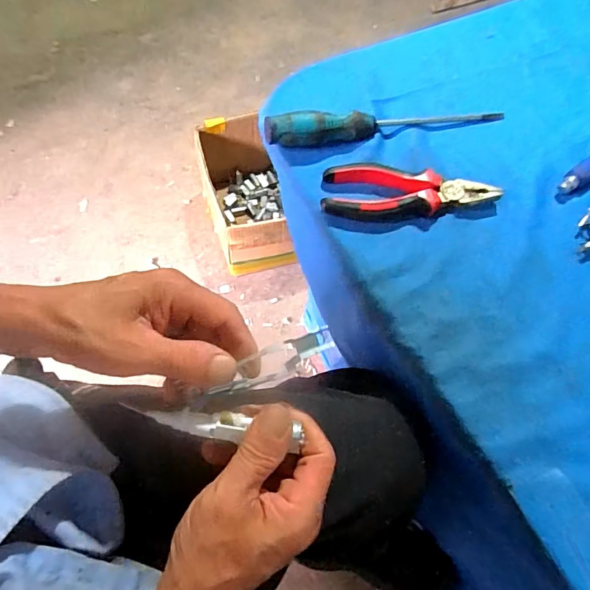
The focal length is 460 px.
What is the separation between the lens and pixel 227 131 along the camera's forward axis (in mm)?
1090

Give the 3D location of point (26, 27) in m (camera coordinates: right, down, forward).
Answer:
(-0.841, -0.839, 1.434)

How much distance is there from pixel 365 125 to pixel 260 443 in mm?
311

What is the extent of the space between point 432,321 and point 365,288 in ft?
0.20

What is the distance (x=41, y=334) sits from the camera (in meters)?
0.27

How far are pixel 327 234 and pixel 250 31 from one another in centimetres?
134.5

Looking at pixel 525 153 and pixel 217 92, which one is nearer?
pixel 525 153

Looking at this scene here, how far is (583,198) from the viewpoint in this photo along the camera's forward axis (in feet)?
1.40

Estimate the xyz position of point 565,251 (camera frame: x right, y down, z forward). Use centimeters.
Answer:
(24.2, -3.9, 40.8)

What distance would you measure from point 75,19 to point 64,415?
154.4cm

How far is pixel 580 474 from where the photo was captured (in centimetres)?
32.2

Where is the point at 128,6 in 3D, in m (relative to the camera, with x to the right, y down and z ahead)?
(-0.544, -0.941, 1.489)

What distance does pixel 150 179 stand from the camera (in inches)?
47.80

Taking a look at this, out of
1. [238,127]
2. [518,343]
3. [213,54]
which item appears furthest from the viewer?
[213,54]

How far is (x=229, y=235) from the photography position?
3.069 ft

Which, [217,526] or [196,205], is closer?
[217,526]

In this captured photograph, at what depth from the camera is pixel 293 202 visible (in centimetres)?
43.3

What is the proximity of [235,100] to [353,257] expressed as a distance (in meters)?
1.11

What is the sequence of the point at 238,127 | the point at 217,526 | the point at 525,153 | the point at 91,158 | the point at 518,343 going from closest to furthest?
the point at 217,526 → the point at 518,343 → the point at 525,153 → the point at 238,127 → the point at 91,158

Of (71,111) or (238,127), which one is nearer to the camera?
(238,127)

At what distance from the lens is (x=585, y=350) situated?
0.37 metres

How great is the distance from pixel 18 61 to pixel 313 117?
4.512 ft

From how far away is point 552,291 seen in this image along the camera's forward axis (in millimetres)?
390
